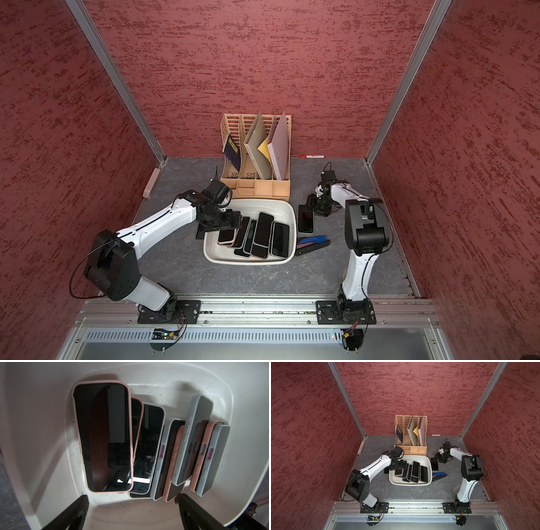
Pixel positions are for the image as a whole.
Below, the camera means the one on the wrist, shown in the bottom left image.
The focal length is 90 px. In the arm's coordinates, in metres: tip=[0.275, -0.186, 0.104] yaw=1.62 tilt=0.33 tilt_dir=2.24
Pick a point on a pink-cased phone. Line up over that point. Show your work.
Pink-cased phone: at (102, 435)
Where the gripper would land: (124, 470)
Offset right in the image ≈ -0.027 m
Offset up in the image ≈ 0.052 m
Image right, in the arm's axes = (cos(yaw), sin(yaw)) = (cos(1.62), sin(1.62)) = (-0.049, 0.999)
Image up, in the arm's axes = (-sin(yaw), cos(yaw)) = (-0.999, -0.049)
Move = offset right * image right + offset up * image up = -0.027 * (-0.049, 0.999) + 0.052 * (-0.999, -0.049) = (-0.051, -0.030) m
Goal = tip + move = (0.275, -0.186) + (-0.051, -0.030) = (0.224, -0.216) m
Distance to move = sqrt((-0.051)^2 + (-0.030)^2) = 0.059 m
Lined up already (within 0.02 m)? 0.059 >= 0.02, so no
